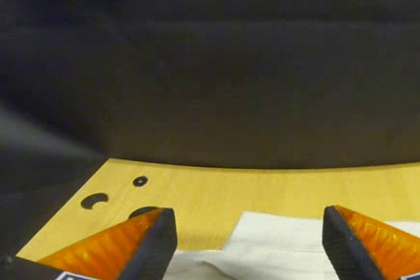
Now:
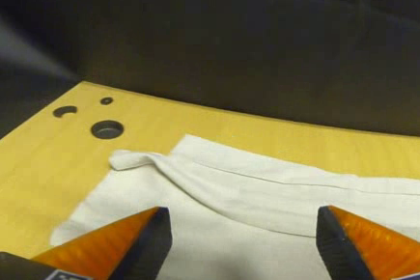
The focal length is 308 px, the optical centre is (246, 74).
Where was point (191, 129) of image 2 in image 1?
[248, 203]
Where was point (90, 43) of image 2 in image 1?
[106, 118]
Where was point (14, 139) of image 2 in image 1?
[47, 243]
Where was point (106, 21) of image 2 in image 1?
[118, 92]
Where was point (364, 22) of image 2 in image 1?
out of view
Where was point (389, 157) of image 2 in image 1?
out of view
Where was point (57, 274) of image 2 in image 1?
on the gripper
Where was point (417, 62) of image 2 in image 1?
out of view
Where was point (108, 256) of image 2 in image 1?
on the gripper
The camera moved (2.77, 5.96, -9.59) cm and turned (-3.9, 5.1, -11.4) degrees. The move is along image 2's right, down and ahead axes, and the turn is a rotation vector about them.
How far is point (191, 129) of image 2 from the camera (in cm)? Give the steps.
In image 1: (248, 203)
Lens distortion: too large to triangulate
Depth by eye ≈ 47.1 cm
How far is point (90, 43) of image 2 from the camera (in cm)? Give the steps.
In image 1: (106, 118)
Lens distortion: too large to triangulate
Depth by eye ≈ 47.5 cm
